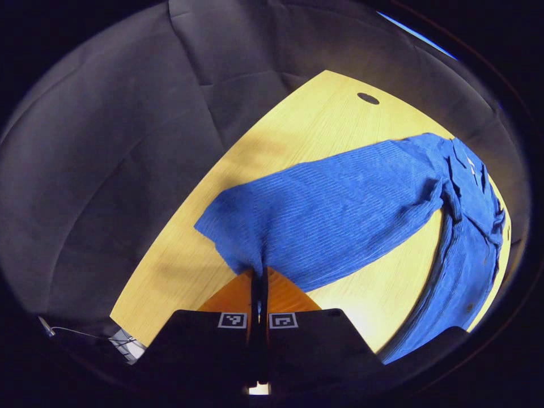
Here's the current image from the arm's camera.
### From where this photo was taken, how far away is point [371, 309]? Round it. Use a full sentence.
From where the picture was taken, point [371, 309] is about 5 inches away.

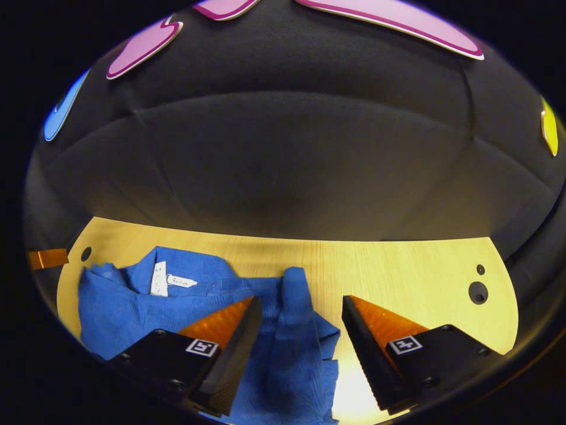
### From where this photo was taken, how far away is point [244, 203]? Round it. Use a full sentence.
From where the picture was taken, point [244, 203] is about 9 inches away.

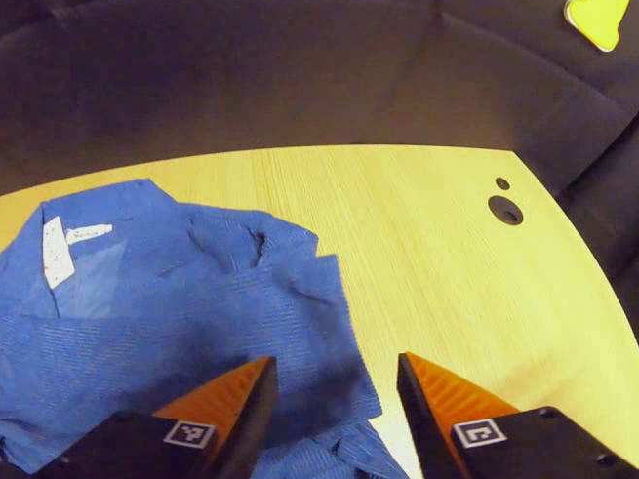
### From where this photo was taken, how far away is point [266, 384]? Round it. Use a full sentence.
From where the picture was taken, point [266, 384] is about 5 inches away.

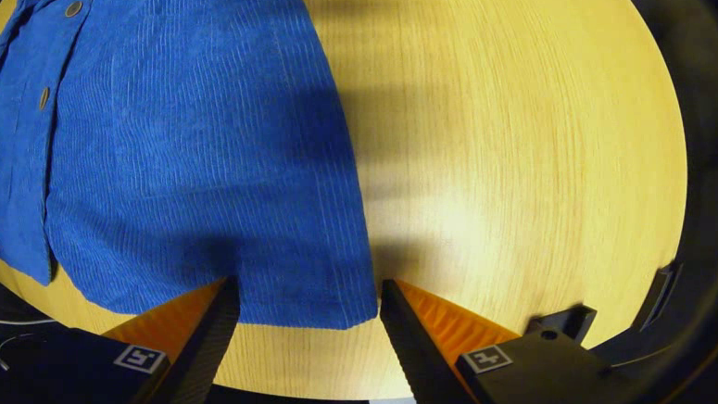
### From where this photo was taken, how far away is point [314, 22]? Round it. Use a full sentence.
From where the picture was taken, point [314, 22] is about 6 inches away.

